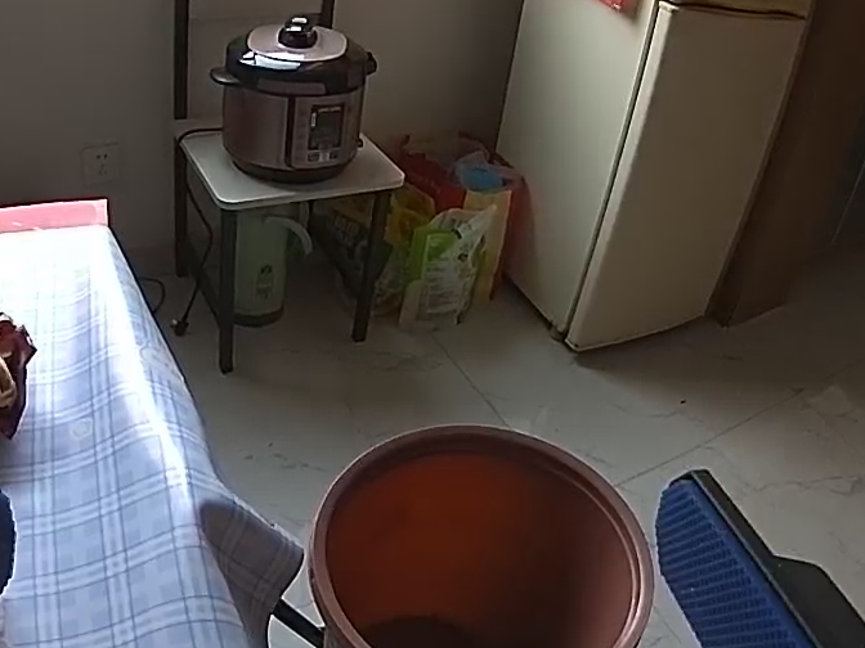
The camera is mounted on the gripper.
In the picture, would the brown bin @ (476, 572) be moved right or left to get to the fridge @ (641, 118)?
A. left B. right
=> B
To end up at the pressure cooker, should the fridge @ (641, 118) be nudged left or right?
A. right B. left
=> B
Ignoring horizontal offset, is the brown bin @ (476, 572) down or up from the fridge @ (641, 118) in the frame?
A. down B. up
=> A
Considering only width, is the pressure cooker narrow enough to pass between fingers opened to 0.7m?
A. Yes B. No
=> A
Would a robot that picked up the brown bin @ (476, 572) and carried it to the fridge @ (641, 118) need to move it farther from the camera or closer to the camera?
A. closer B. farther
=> B
